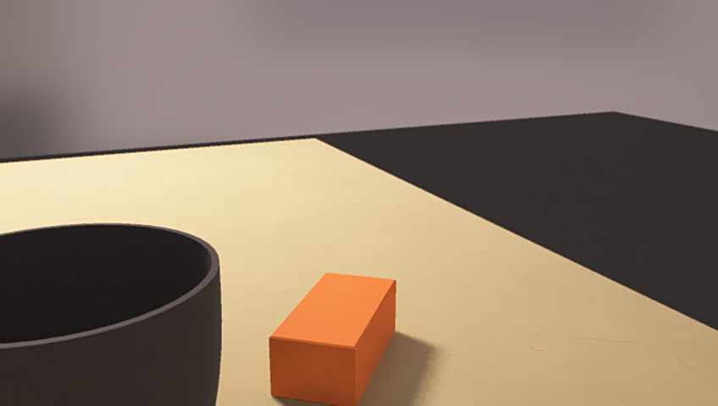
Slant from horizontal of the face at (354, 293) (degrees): 0 degrees
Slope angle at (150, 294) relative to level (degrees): 87 degrees
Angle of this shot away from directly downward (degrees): 74 degrees
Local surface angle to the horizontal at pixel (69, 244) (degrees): 90 degrees
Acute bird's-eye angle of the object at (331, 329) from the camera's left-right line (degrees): 75 degrees
